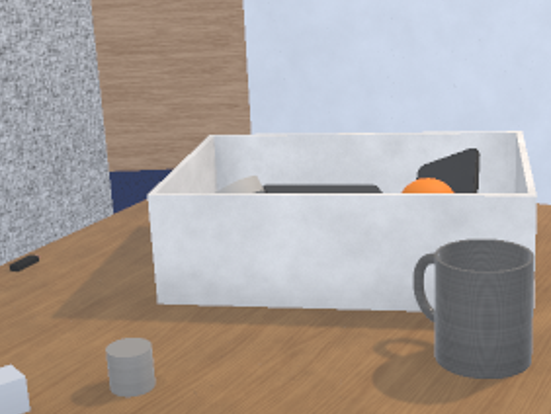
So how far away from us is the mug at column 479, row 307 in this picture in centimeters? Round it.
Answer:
82 cm.
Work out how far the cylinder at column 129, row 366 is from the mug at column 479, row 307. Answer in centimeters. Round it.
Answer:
30 cm.
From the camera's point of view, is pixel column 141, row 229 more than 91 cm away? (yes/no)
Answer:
Yes.
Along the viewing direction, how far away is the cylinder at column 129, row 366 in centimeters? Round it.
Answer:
83 cm.
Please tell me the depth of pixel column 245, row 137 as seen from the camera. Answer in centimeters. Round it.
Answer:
122 cm.
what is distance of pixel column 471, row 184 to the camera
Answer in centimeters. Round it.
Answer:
105 cm.
